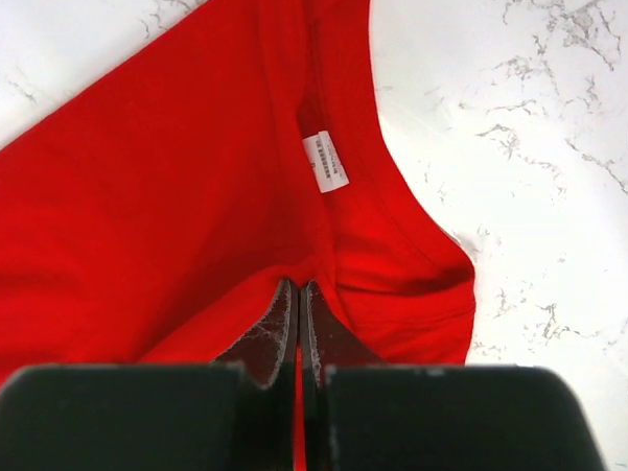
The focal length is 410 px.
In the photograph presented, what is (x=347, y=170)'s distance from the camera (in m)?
0.199

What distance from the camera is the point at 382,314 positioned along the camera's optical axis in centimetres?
23.1

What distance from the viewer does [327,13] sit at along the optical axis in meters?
0.172

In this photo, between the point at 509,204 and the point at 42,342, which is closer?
the point at 509,204

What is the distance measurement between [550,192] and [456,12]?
99 millimetres

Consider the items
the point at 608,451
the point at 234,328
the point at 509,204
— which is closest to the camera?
the point at 509,204

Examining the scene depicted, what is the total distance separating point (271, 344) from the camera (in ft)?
0.290

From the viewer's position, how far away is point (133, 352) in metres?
0.244

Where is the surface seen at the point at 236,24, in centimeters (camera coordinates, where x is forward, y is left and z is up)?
(17.4, 3.3, 9.1)

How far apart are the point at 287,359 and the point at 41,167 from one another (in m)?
0.188

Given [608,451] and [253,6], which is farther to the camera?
[608,451]

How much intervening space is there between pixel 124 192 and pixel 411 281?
6.18 inches

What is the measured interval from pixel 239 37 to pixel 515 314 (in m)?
0.207

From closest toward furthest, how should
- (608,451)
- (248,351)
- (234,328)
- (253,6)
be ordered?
(248,351) < (253,6) < (234,328) < (608,451)

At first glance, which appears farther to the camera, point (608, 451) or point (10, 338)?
point (608, 451)

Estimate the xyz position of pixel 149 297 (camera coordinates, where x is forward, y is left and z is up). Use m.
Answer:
(0.228, 0.093, -0.035)

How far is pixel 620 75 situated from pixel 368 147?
0.115 m

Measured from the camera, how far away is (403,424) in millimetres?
31

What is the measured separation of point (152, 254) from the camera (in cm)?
21.8

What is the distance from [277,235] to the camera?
21.2 centimetres

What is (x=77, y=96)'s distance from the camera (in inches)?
7.42

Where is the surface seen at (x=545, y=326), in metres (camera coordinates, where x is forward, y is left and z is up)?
(0.238, -0.135, -0.053)

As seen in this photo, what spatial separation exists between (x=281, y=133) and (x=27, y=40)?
0.124m
